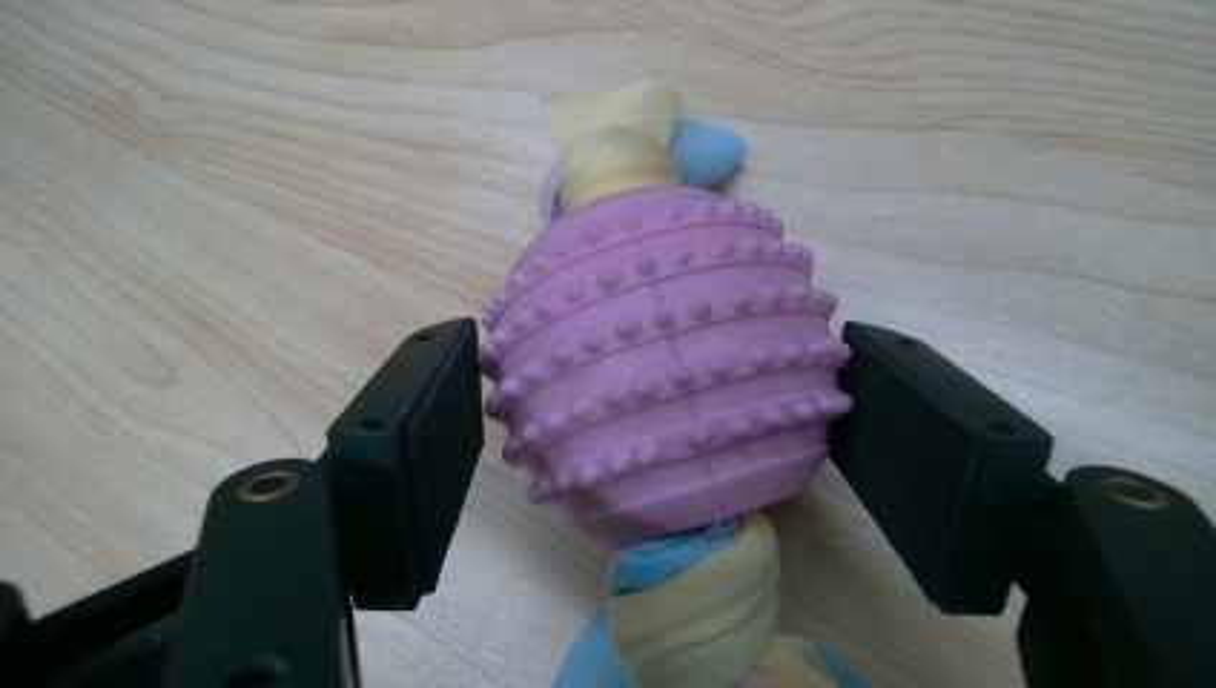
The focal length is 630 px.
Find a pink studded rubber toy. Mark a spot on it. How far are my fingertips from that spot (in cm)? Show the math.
Where the fingertips would meet: at (656, 380), depth ≈ 11.2 cm
Pink studded rubber toy: at (663, 356), depth ≈ 7.6 cm
Ahead = object depth - fingertip depth = 7.6 - 11.2 = -3.6 cm
Right of the fingertips ≈ -0.2 cm
Down from the fingertips ≈ -0.5 cm
Distance = sqrt(ahead^2 + right^2 + down^2) = sqrt((-3.6)^2 + (-0.2)^2 + (-0.5)^2) = 3.6 cm
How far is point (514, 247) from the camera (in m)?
0.148
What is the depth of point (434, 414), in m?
0.078
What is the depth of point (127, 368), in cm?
15.6
